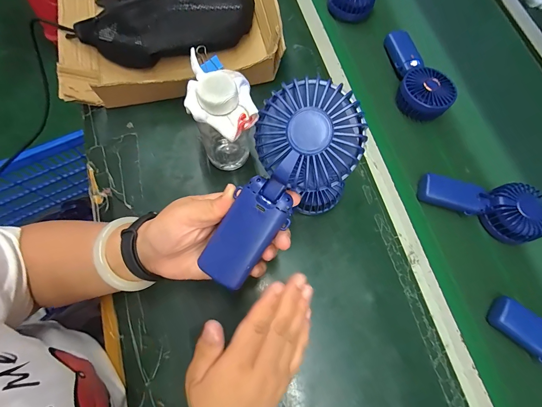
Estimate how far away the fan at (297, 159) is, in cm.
22.8
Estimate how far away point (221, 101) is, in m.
0.325
